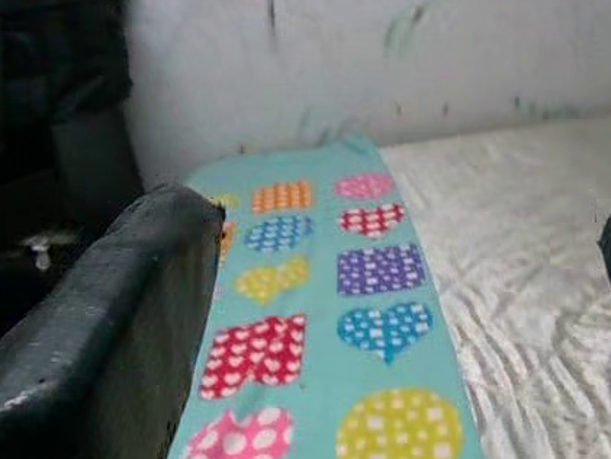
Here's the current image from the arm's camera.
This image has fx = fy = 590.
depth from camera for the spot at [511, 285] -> approx. 76.5 cm
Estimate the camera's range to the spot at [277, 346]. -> approx. 73.3 cm
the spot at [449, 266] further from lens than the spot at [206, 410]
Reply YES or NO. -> YES
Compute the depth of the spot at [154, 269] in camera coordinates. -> approx. 7.6 cm
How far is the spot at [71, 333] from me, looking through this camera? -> approx. 6.4 cm
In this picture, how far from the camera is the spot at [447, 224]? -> approx. 95.3 cm
